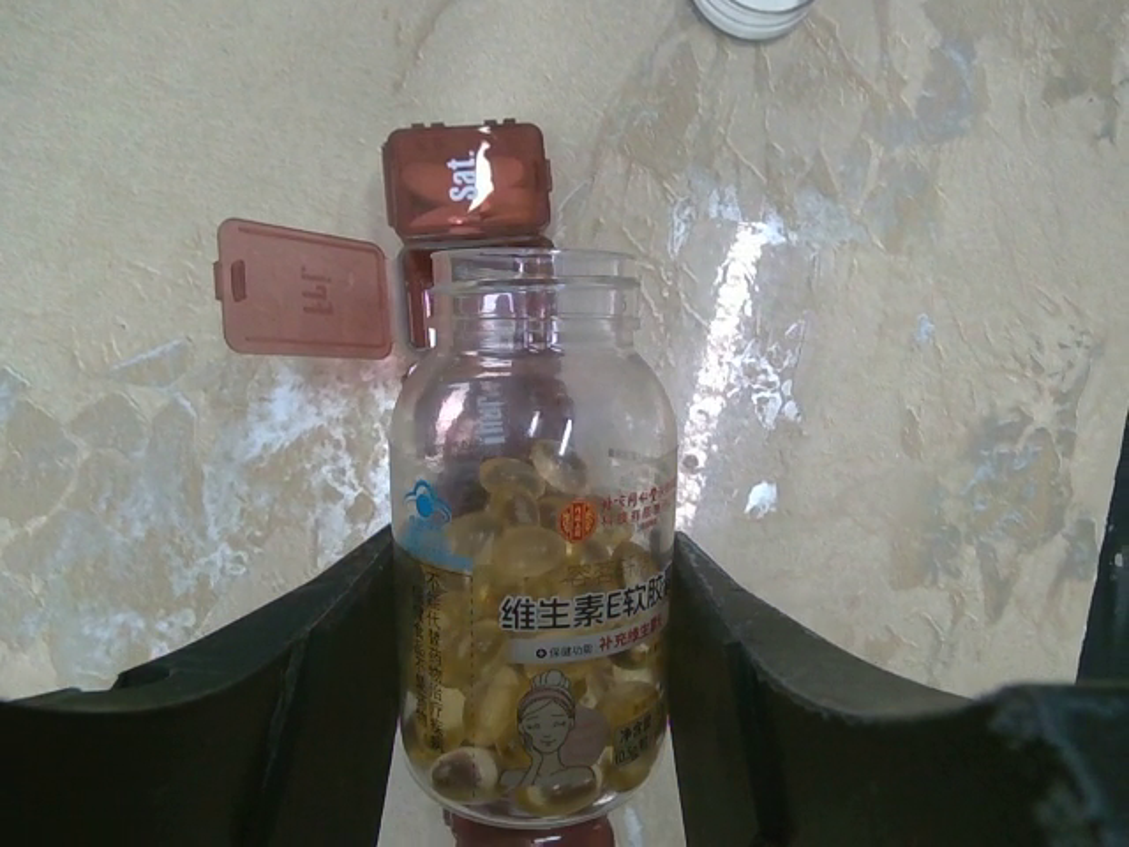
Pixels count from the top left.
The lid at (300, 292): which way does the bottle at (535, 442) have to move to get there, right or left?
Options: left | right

left

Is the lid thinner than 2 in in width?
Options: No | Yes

Yes

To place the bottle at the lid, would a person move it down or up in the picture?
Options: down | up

up

